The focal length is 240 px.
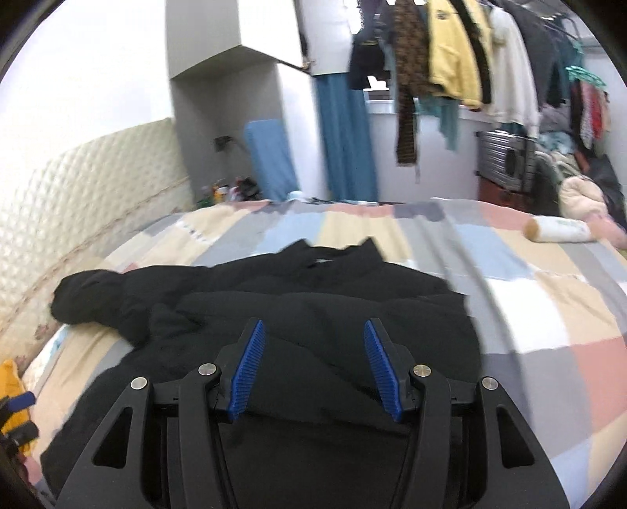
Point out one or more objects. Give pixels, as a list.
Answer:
- bedspread (529, 313)
- white bottle (557, 231)

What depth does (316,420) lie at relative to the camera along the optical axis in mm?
183

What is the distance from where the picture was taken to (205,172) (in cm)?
118.1

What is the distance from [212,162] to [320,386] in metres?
1.37

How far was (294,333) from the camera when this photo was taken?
0.23 meters

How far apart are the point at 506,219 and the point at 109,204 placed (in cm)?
136.5

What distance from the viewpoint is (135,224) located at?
0.77 metres

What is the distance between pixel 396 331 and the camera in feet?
0.68

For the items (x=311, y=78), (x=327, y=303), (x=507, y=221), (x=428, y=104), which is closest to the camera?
(x=327, y=303)

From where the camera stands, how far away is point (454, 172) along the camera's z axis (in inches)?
68.29

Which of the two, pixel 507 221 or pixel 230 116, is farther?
pixel 230 116

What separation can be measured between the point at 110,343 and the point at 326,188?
1.86 meters

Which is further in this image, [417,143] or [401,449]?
[417,143]

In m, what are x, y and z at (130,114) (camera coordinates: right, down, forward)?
(-0.836, -0.684, 0.719)

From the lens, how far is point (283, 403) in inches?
7.56

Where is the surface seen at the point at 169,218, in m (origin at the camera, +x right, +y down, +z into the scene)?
(-0.510, -0.156, 0.753)

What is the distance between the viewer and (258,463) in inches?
6.45

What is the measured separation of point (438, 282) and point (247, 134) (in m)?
0.90
